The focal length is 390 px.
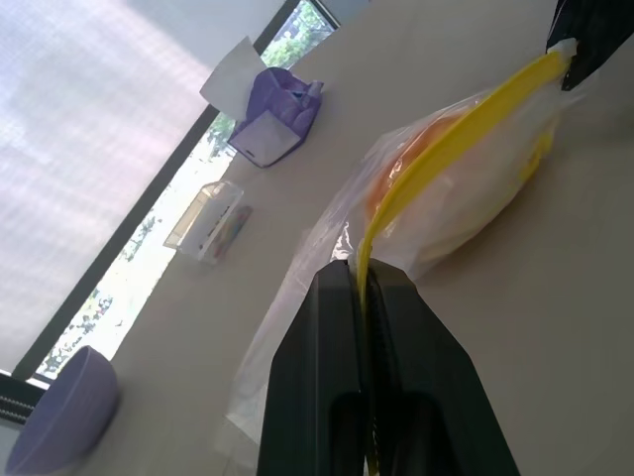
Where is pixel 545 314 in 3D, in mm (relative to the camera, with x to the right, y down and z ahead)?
(86, 26, 145)

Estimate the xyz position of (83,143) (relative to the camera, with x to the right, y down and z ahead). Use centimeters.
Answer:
(-44.2, -19.5, 73.5)

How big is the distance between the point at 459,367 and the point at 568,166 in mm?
155

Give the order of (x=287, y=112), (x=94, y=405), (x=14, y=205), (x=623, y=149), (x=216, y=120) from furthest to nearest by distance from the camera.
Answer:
(x=216, y=120), (x=14, y=205), (x=287, y=112), (x=94, y=405), (x=623, y=149)

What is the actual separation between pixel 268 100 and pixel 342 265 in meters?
0.406

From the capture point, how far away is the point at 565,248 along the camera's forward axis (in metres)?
0.155

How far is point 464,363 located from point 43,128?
851 mm

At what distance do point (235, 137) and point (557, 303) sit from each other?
0.425 metres

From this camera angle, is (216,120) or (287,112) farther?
(216,120)

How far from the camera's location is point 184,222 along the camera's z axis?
501mm

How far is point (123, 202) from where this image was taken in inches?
30.36

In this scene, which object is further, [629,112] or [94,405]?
[94,405]

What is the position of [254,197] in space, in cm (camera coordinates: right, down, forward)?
(-7.8, -5.9, 49.0)

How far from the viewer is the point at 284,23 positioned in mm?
1007

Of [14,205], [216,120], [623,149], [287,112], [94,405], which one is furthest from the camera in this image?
[216,120]

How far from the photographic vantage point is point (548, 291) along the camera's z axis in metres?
0.150

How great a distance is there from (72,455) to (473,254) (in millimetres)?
414

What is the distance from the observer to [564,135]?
0.188 meters

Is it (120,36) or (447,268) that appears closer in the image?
(447,268)

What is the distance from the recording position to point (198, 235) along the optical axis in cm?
47.4

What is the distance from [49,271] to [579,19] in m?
0.818

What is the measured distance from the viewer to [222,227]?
1.486ft

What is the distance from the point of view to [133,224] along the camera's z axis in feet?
2.542
